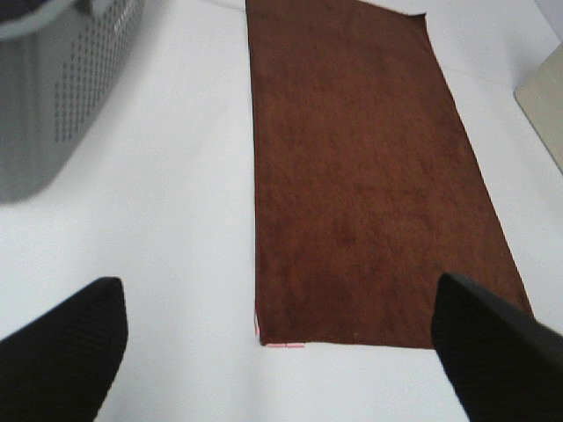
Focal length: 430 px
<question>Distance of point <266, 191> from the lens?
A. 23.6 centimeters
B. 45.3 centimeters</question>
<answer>B.</answer>
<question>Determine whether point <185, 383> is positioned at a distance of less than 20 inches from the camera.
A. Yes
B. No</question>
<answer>A.</answer>
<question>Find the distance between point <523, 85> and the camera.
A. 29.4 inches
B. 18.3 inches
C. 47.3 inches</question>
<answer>A.</answer>
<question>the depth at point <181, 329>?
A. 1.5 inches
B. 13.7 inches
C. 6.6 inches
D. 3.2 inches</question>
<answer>B.</answer>
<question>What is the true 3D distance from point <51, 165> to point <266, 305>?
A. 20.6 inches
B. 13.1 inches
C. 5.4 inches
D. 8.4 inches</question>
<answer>D.</answer>
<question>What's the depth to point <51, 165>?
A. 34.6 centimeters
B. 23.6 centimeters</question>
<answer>A.</answer>
